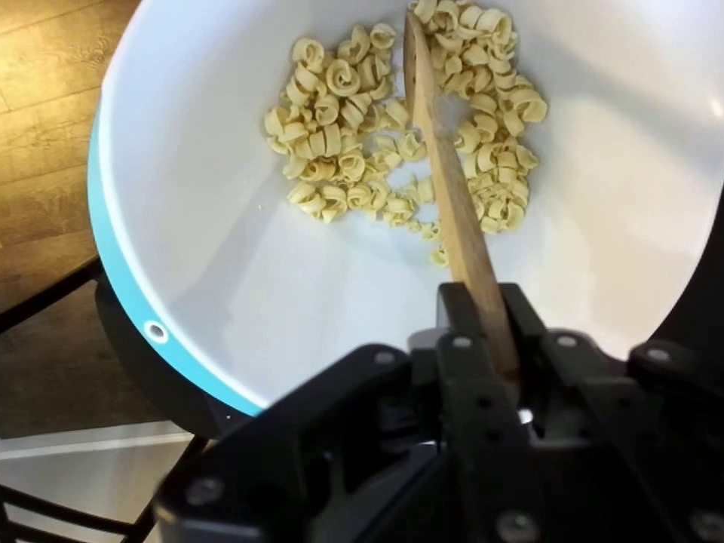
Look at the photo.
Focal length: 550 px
I'd like to know which is nearer the camera: the surface at x=501, y=348 or the surface at x=32, y=43. Answer: surface at x=501, y=348
I'd like to know which is nearer the camera: the surface at x=77, y=142 or the surface at x=212, y=425. Answer: surface at x=212, y=425
I'd like to know which is nearer the camera: the surface at x=16, y=357 or the surface at x=69, y=216. Answer: surface at x=69, y=216
What depth does the camera see the surface at x=46, y=346 at? (in centimetres) A rough figure will do. Just the number. Answer: 167
